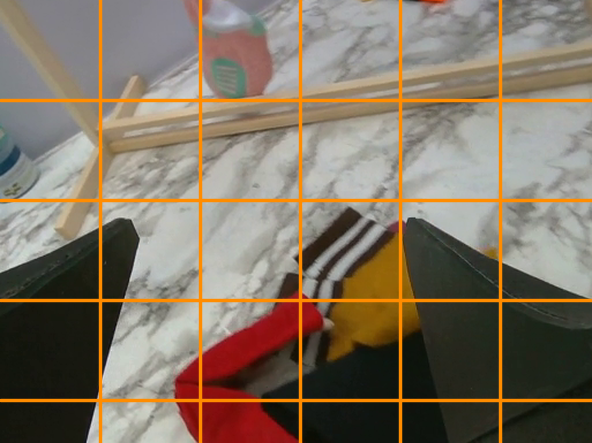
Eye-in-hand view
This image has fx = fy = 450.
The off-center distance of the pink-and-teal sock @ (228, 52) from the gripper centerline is 5.0 cm left.
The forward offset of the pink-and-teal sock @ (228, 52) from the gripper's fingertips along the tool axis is 27.8 cm.
